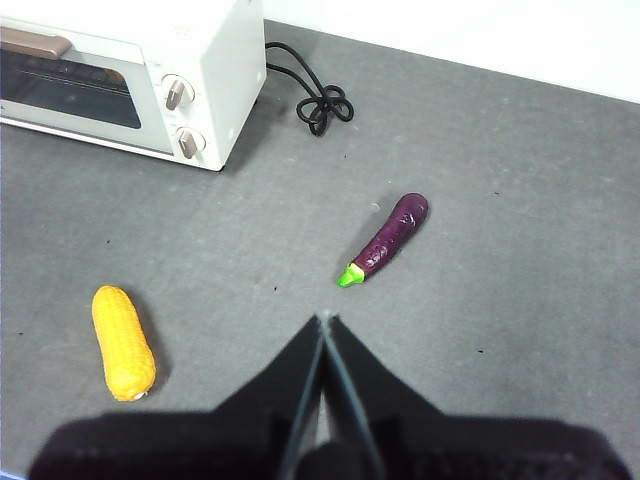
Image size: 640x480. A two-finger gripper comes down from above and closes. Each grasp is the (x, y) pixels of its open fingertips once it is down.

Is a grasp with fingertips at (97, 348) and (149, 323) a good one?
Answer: Yes

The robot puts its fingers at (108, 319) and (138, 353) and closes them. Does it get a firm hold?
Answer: No

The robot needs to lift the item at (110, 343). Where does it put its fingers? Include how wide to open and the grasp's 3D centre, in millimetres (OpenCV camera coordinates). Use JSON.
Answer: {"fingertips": [[95, 355], [156, 331]], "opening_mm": 62, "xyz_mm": [-214, 112, 480]}

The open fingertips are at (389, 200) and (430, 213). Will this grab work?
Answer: No

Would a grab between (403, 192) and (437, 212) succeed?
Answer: No

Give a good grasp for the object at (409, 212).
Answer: [[368, 235], [404, 257]]

